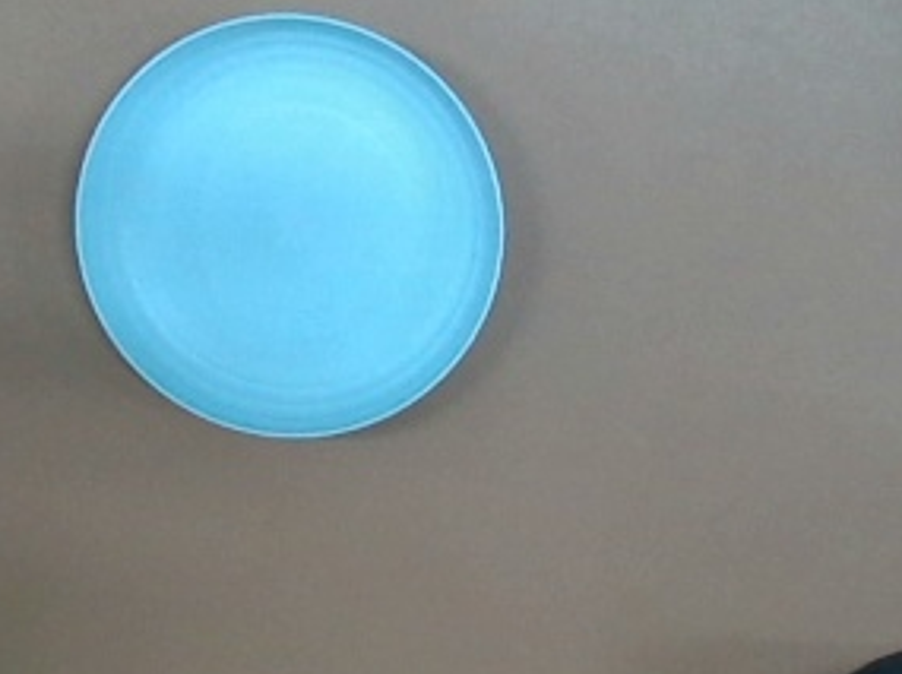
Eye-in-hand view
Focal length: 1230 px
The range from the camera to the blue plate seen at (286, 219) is 58.9 centimeters.
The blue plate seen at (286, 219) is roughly 20.1 centimeters across.
